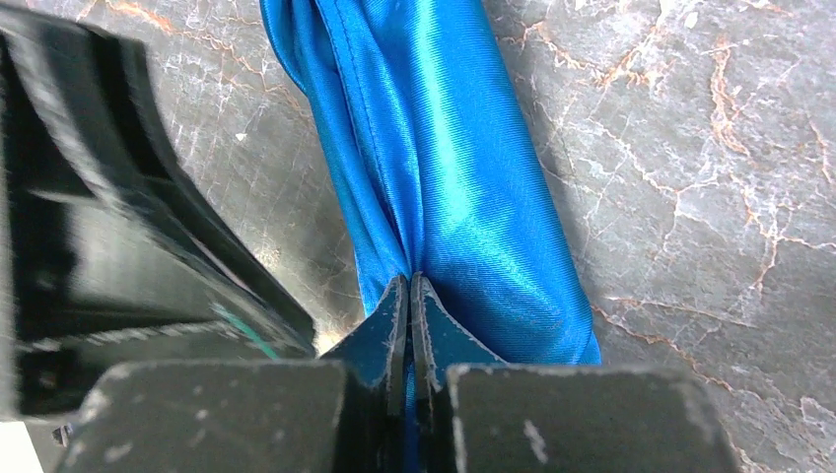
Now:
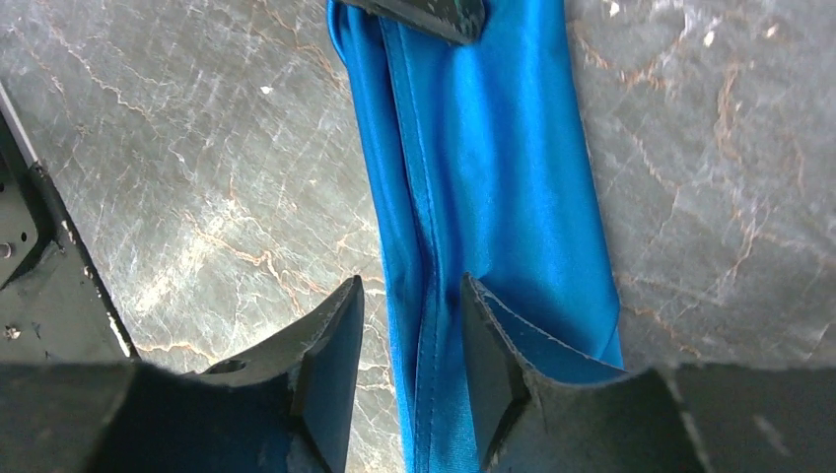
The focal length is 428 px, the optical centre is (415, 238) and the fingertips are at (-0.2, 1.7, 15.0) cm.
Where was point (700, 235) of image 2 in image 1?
[711, 245]
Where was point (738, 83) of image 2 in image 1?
[733, 65]
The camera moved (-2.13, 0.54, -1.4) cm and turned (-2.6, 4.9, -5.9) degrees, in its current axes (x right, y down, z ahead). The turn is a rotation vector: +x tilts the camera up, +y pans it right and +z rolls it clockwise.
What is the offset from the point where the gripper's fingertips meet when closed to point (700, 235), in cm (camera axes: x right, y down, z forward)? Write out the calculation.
Match in image 1: (711, 245)
Lens distortion: small
With the camera's turn undone = (711, 245) rotated by (2.6, -4.9, 5.9) degrees = (658, 253)
Disparity in x = 658 - 700 = -42 px
Pixels from centre = 658 - 415 = 243 px
Depth = (focal length * move right - pixels from centre * move ahead) / disparity = (428 * (-2.13) - 243 * (-1.4)) / (-42) = (-911.64 - (-340.2)) / (-42) = -571.44 / (-42) = 13.6 cm
Right of the camera = (x - centre x) * depth / focal length = (700 - 415) * 13.6 / 428 = 9.1 cm
Down from the camera = (y - centre y) * depth / focal length = (235 - 238) * 13.6 / 428 = -0.1 cm
Offset = (right, down, depth) - fingertips = (9.1, -0.1, 13.6) - (-0.2, 1.7, 15.0) = (9.3, -1.8, -1.4) cm
Between the fingers? no
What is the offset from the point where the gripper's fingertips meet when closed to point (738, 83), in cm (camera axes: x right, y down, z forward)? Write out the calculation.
Match in image 1: (733, 65)
Lens distortion: small
With the camera's turn undone = (733, 65) rotated by (2.6, -4.9, 5.9) degrees = (700, 84)
Disparity in x = 700 - 738 = -38 px
Pixels from centre = 700 - 415 = 285 px
Depth = (focal length * move right - pixels from centre * move ahead) / disparity = (428 * (-2.13) - 285 * (-1.4)) / (-38) = (-911.64 - (-399)) / (-38) = -512.64 / (-38) = 13.5 cm
Right of the camera: about 10.3 cm
Down from the camera: about -5.0 cm
Offset = (right, down, depth) - fingertips = (10.3, -5.0, 13.5) - (-0.2, 1.7, 15.0) = (10.5, -6.7, -1.5) cm
Between the fingers? no
